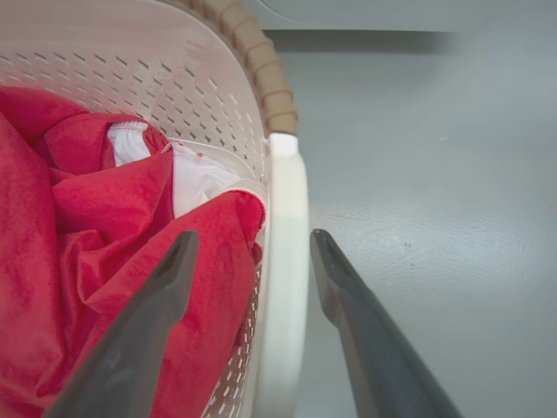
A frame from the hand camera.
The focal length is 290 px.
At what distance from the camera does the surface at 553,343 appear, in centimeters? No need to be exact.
20
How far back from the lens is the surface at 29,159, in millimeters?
140
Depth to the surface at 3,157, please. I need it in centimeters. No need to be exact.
13
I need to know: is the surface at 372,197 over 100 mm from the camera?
Yes.
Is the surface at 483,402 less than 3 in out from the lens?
No.
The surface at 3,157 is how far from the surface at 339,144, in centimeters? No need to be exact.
21
